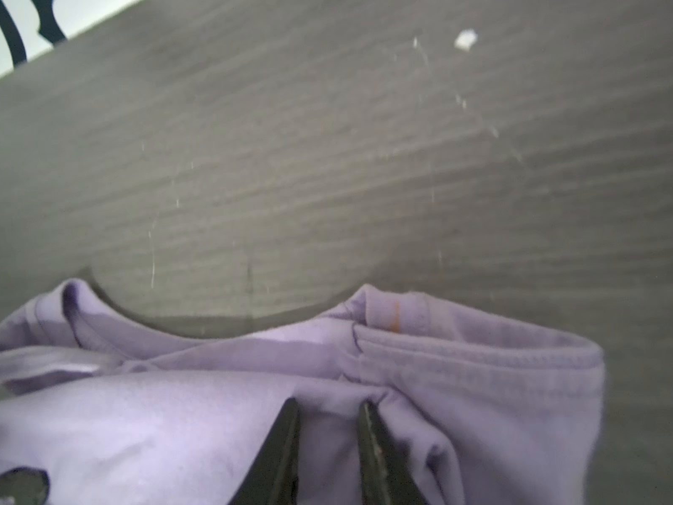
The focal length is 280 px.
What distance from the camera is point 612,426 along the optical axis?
8.2 cm

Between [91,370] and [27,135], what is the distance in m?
0.21

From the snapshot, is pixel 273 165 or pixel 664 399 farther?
pixel 273 165

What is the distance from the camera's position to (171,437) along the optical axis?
0.10m

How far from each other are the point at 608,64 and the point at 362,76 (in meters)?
0.09

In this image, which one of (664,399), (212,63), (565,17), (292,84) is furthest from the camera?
(212,63)

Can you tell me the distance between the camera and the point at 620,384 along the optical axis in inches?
3.29

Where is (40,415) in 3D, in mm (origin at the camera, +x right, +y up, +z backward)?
(-133, -69, -122)

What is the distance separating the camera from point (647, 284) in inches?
3.37

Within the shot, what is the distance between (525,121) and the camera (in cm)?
10.4

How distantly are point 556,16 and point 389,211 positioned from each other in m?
0.09

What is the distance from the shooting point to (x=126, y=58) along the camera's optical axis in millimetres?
192

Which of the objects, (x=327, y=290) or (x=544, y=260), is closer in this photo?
(x=544, y=260)

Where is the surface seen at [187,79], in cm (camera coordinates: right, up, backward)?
(-8.9, 9.7, -16.8)

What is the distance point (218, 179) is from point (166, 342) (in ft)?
0.26

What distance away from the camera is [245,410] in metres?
0.10

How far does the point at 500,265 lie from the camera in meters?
0.10
